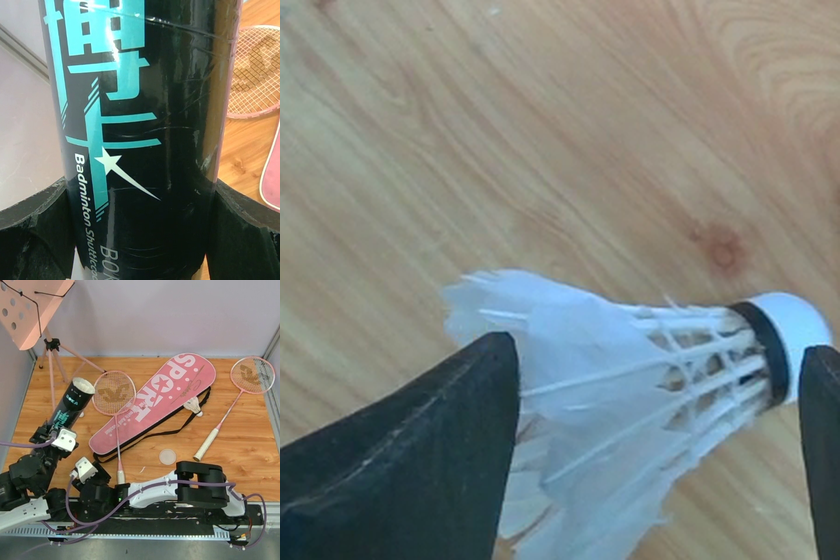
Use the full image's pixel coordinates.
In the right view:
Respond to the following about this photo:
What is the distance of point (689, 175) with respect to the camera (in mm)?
213

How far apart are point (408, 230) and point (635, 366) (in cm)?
8.1

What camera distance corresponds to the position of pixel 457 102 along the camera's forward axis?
221mm

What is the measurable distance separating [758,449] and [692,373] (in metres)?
0.04

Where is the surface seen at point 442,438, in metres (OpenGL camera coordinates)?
(-0.015, -0.021, -0.108)

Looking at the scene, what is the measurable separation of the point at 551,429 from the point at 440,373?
0.04 metres

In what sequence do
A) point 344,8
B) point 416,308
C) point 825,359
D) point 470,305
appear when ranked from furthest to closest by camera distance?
point 344,8, point 416,308, point 470,305, point 825,359

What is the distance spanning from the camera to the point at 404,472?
95 millimetres

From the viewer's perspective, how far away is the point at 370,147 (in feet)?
0.71

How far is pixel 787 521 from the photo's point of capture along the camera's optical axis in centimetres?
18.6

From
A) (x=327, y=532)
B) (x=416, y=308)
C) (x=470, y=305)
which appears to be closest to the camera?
(x=327, y=532)

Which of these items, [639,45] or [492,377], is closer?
[492,377]

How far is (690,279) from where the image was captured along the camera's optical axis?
0.20 meters

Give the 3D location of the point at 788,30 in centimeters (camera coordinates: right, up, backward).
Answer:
(6.7, 7.3, -22.4)

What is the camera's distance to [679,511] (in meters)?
0.19

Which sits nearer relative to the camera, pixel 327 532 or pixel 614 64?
pixel 327 532

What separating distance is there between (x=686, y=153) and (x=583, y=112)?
0.100ft

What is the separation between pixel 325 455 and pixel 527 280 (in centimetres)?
7.3

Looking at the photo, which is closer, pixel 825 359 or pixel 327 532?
pixel 327 532

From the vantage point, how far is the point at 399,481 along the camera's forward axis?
0.09 m

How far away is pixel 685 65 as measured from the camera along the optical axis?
22.2 centimetres

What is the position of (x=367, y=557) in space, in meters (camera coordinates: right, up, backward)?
(-0.019, -0.028, -0.085)
